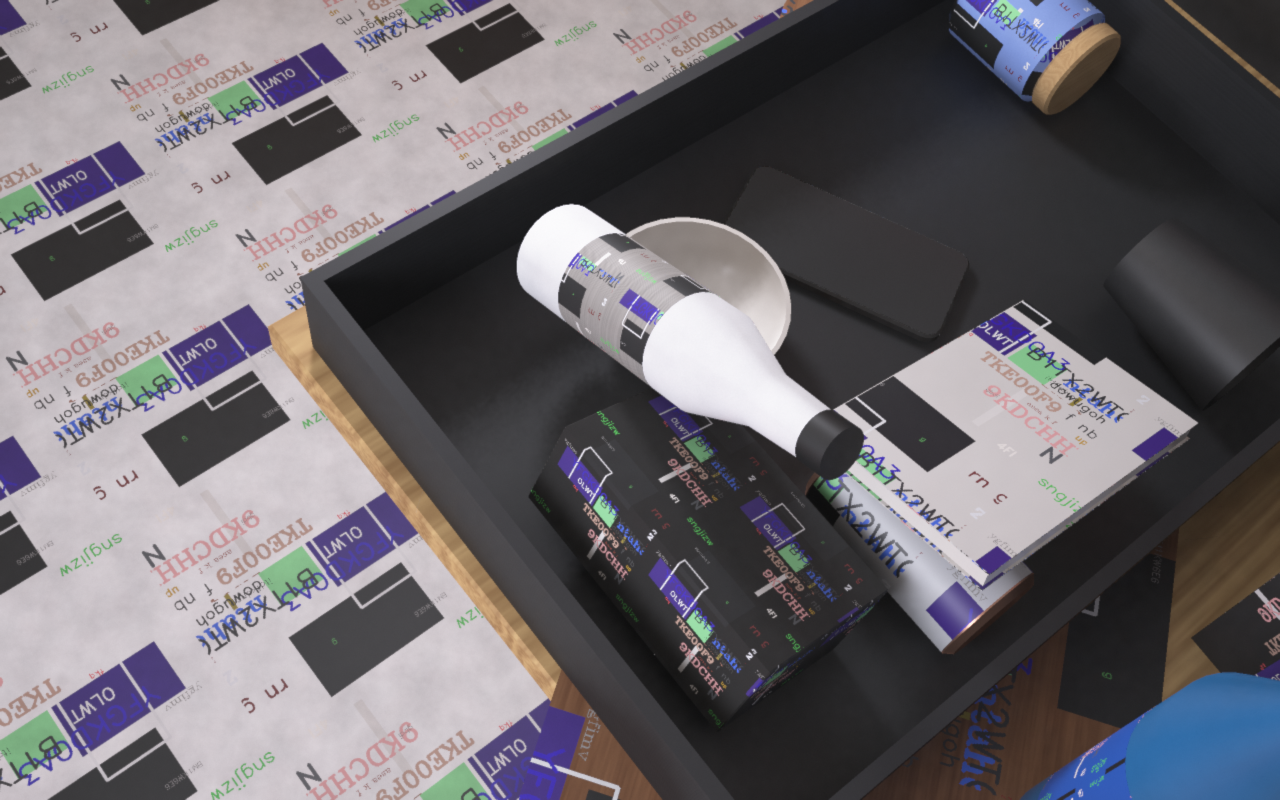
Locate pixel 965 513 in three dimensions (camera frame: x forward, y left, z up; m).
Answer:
(0.709, -0.167, -0.058)

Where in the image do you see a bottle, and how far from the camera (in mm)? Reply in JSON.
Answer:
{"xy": [677, 336], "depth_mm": 702}

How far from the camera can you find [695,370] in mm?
696

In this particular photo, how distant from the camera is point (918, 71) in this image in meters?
0.989

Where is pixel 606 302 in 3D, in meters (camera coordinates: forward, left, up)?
(0.736, 0.018, 0.052)

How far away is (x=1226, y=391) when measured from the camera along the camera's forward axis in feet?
2.890

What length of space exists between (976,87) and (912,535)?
39.7 centimetres

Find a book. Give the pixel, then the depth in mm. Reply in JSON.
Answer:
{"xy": [1007, 440], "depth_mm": 751}

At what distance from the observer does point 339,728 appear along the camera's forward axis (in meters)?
1.655

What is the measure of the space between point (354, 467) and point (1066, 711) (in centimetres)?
122.0

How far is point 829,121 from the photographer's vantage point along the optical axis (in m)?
0.957

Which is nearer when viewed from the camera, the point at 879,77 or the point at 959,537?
the point at 959,537

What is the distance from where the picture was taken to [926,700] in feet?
2.500

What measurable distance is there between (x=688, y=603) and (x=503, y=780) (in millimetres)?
1037

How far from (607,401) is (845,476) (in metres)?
0.156

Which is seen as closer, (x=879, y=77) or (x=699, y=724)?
(x=699, y=724)

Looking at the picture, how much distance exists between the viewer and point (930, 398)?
0.768 m

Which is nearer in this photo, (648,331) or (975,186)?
(648,331)

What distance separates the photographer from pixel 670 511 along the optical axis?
70.4 centimetres
